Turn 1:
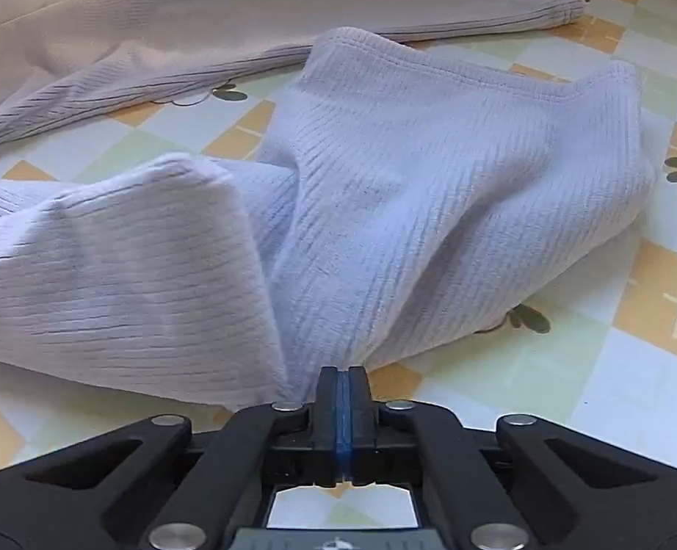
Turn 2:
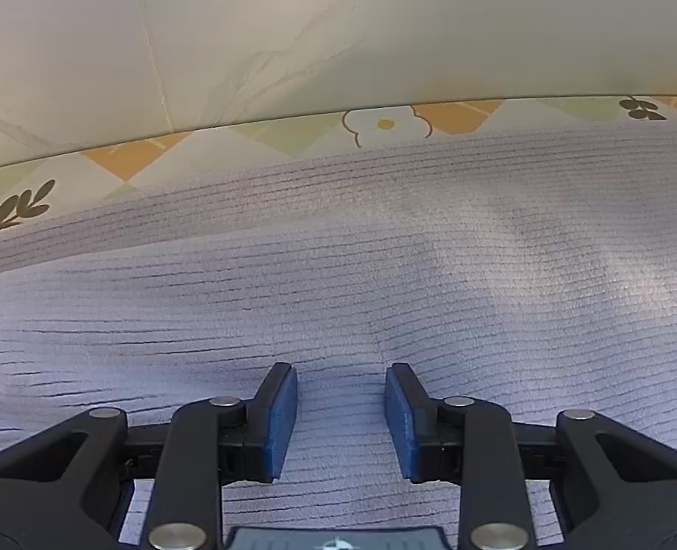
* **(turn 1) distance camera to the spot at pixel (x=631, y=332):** 19.8 cm
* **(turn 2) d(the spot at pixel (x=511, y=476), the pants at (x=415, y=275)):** 11.0 cm
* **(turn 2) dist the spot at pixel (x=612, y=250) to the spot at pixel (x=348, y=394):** 11.5 cm
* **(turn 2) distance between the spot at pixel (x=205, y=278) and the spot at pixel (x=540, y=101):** 19.5 cm
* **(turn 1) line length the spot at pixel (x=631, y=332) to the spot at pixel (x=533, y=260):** 5.5 cm
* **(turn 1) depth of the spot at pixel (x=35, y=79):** 33.9 cm
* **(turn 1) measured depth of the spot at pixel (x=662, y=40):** 33.1 cm
